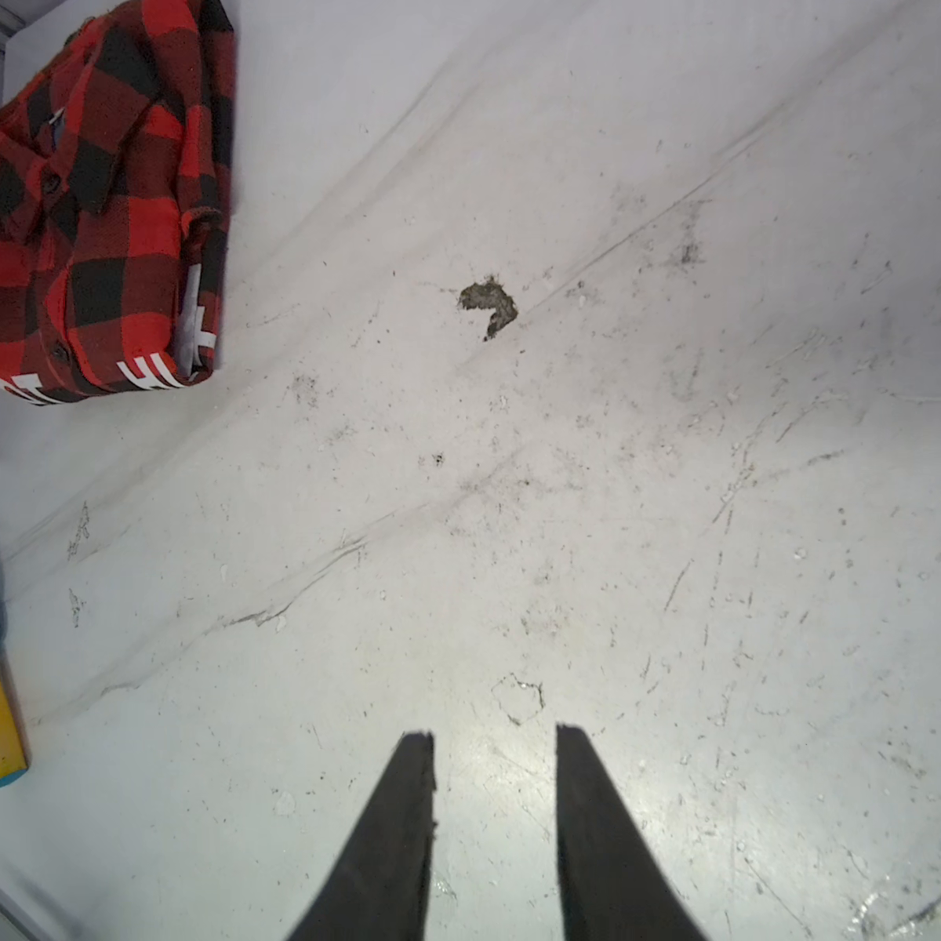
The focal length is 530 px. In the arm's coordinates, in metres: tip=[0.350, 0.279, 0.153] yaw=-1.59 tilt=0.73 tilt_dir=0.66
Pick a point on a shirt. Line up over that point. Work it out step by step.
Shirt: at (103, 212)
Spot straight below the gripper: (647, 616)
Offset right in the image ≈ -0.313 m
Offset up in the image ≈ 0.212 m
Image right, in the arm's axes = (cos(yaw), sin(yaw)) = (cos(-1.59), sin(-1.59)) = (-0.019, -1.000)
Image up, in the arm's axes = (-sin(yaw), cos(yaw)) = (1.000, -0.019)
Move = offset right × image right + offset up × image up = -0.313 × (-0.019, -1.000) + 0.212 × (1.000, -0.019) = (0.218, 0.309) m
New position = tip + move = (0.350, 0.279) + (0.218, 0.309) = (0.568, 0.588) m
Length of the move = √(0.218² + 0.309²) = 0.378 m
Lined up already (within 0.02 m)? 0.378 ≥ 0.02, so no
